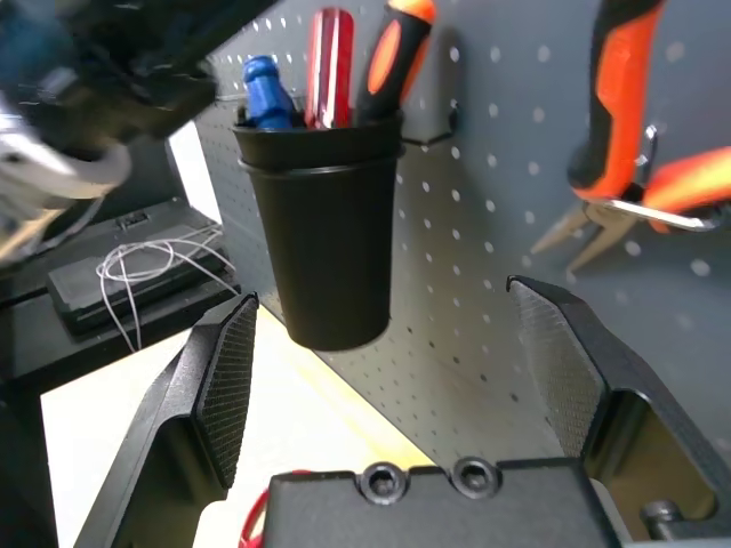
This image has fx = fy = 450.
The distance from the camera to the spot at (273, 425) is 47.9 cm.
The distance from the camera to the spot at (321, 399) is 50.9 cm.
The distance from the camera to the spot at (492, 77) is 20.9 cm.
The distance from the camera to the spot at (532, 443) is 29.9 cm.
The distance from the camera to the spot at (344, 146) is 20.3 cm.
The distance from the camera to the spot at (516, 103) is 20.5 cm.
